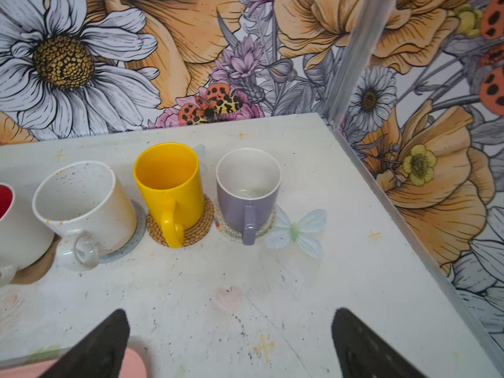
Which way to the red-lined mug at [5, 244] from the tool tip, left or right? left
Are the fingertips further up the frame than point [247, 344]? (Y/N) Y
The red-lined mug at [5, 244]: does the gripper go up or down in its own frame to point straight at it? down
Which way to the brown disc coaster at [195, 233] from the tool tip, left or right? left
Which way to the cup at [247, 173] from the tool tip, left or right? right
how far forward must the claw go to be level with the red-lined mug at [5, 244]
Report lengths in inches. 5.7 inches
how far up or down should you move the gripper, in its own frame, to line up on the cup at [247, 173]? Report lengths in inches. down 1.1 inches
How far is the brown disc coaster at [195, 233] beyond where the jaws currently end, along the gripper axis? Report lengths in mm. 207 millimetres
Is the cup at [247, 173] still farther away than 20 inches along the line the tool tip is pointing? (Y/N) N
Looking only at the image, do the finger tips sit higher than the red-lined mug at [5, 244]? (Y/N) N
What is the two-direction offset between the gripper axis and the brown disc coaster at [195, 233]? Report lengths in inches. left 2.0 inches / down 4.1 inches
